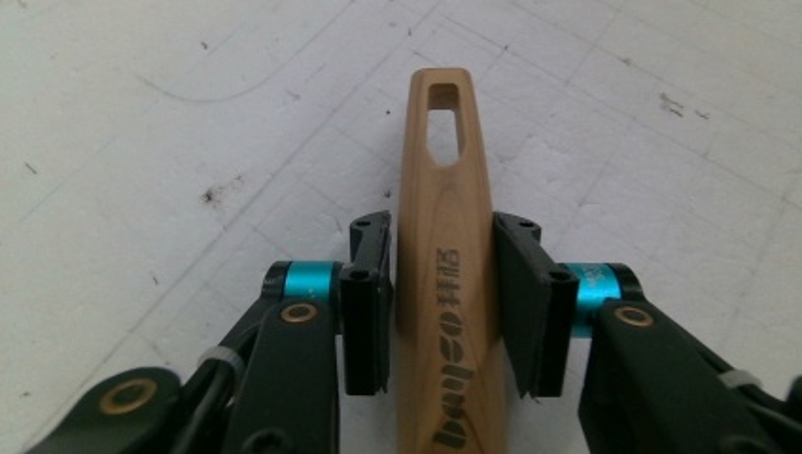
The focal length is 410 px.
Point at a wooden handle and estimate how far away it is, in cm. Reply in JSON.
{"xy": [453, 419], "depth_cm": 7.0}
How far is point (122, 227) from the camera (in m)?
0.119
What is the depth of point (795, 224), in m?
0.117
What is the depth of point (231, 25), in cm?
14.5
